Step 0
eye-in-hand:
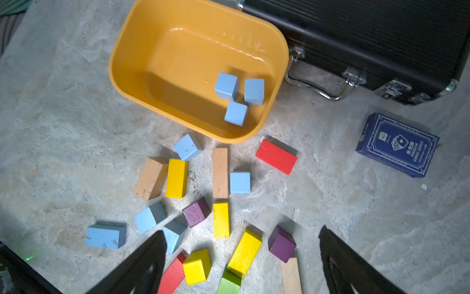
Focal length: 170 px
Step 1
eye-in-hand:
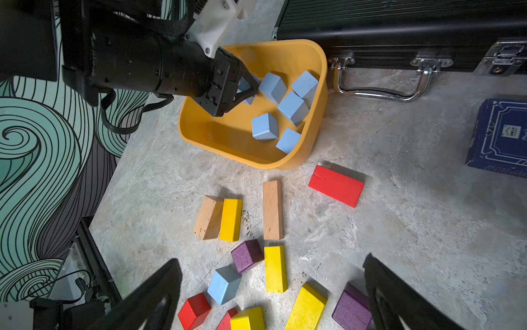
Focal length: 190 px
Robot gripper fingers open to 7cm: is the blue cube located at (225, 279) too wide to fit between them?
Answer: no
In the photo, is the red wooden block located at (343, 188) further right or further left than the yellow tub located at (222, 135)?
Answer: right
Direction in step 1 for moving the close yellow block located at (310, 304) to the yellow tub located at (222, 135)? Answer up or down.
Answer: up
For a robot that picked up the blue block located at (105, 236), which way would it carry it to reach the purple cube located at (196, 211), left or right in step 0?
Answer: right
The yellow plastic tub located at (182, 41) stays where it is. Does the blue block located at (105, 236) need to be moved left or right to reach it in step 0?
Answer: right
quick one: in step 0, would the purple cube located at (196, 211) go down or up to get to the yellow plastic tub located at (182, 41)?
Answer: up
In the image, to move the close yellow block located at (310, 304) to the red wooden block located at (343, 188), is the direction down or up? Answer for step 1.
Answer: up
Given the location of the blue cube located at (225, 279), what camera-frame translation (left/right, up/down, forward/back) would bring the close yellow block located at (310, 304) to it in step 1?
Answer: left by 10.4cm, up by 0.2cm, forward by 4.1cm
